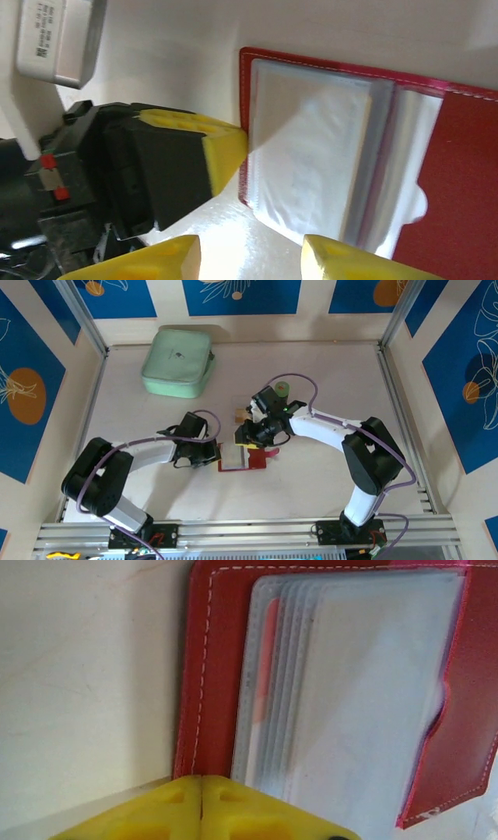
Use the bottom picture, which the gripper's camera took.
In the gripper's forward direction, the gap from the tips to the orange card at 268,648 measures 0.6 centimetres.
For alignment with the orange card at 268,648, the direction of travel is right.
